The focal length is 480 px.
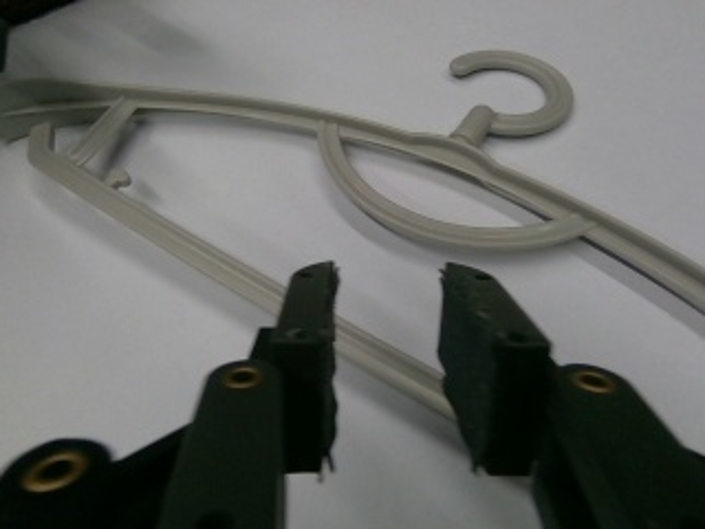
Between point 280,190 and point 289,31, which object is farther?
point 289,31

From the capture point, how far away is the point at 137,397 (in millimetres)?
163

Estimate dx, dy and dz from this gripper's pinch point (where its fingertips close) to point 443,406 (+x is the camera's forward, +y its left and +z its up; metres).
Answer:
(0.042, -0.023, -0.039)

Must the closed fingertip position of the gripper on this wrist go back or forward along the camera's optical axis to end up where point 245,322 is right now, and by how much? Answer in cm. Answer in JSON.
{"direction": "forward", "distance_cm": 6.4}

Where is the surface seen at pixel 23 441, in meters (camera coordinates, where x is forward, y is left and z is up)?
(0.158, 0.112, -0.060)

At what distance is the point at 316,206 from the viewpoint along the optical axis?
0.206 metres

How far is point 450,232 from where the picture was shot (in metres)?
0.190

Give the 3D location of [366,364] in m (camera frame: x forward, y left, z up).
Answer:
(0.164, -0.005, -0.034)

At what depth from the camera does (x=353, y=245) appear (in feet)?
0.634

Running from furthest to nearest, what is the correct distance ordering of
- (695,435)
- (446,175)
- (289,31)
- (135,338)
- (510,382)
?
1. (289,31)
2. (446,175)
3. (135,338)
4. (695,435)
5. (510,382)

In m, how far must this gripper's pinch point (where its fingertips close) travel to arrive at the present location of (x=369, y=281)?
0.071

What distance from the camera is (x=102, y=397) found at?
0.539ft

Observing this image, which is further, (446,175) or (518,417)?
(446,175)

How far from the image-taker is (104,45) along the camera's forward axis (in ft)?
0.957

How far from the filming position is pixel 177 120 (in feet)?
0.808

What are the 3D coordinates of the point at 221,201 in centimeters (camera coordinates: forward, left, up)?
(21.2, 5.8, 2.8)

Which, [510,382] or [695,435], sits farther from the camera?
[695,435]

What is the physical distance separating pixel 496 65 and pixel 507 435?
0.221 meters

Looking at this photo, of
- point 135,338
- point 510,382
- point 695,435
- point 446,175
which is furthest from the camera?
point 446,175

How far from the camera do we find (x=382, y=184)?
0.212 m

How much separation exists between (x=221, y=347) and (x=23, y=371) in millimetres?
75

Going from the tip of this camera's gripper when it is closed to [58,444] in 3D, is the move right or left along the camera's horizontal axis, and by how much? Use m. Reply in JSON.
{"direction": "left", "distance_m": 0.046}

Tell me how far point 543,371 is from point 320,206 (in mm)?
144

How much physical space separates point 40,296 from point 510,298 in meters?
0.186

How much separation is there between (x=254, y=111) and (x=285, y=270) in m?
0.100

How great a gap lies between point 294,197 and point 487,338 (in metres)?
0.146

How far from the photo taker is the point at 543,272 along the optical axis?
18.1cm
